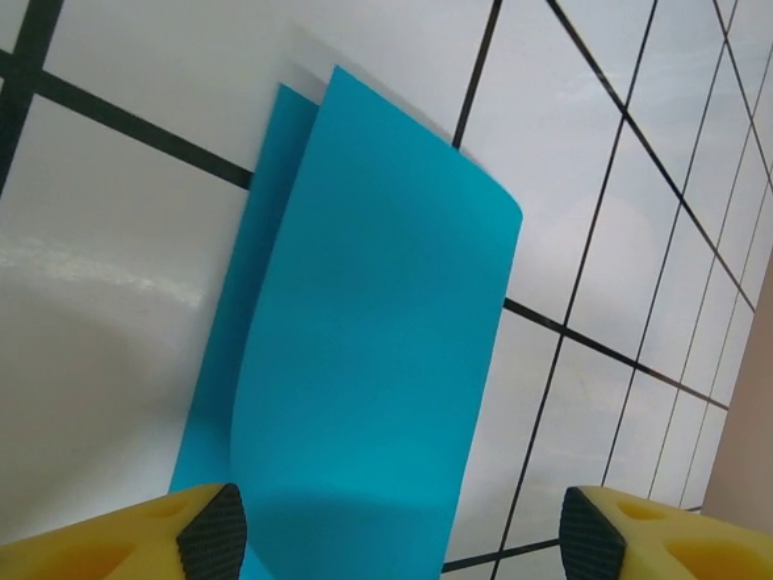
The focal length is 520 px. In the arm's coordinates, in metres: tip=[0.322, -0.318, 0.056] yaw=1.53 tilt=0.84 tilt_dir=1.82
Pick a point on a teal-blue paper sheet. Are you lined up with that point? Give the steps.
Teal-blue paper sheet: pixel (354, 400)
Spot straight below the gripper: (273, 436)
Offset right in the image ≈ 0.024 m
Offset up in the image ≈ 0.001 m
Image right, in the arm's axes = (cos(yaw), sin(yaw)) = (cos(1.53), sin(1.53)) = (0.041, 0.999)
Image up, in the arm's axes = (-sin(yaw), cos(yaw)) = (-0.999, 0.041)
Move = offset right × image right + offset up × image up = 0.024 × (0.041, 0.999) + 0.001 × (-0.999, 0.041) = (0.000, 0.024) m
Target = tip + move = (0.322, -0.318) + (0.000, 0.024) = (0.322, -0.294) m
Length of the move = √(0.000² + 0.024²) = 0.024 m
Lined up (within 0.02 m)? 0.024 ≥ 0.02, so no
